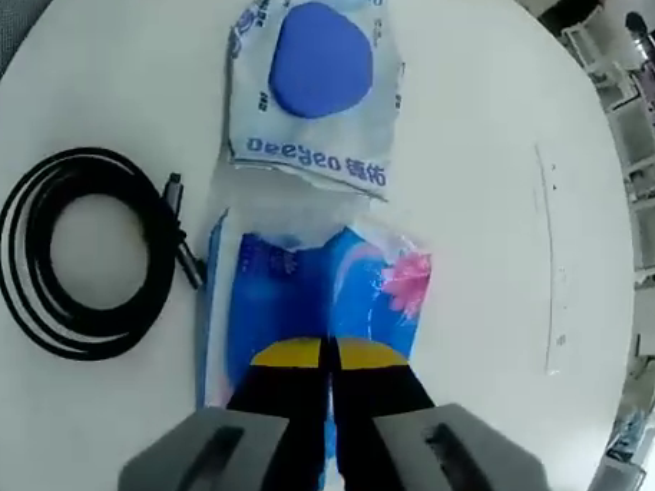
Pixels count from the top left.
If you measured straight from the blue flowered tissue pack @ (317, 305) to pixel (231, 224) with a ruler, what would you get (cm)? 7.5 cm
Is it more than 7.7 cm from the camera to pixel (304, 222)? yes
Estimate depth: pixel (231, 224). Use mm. 166 mm
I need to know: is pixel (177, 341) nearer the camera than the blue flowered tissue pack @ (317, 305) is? no
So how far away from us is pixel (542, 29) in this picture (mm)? 467 mm
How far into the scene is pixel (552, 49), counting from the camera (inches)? 17.9 in
